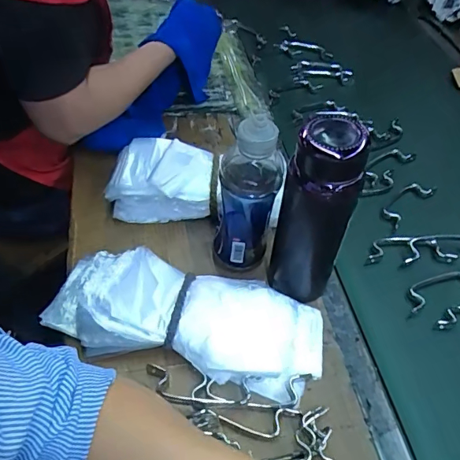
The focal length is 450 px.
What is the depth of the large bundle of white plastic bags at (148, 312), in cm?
51.8
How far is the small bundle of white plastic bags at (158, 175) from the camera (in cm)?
64.6
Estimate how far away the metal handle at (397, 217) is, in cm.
70.6
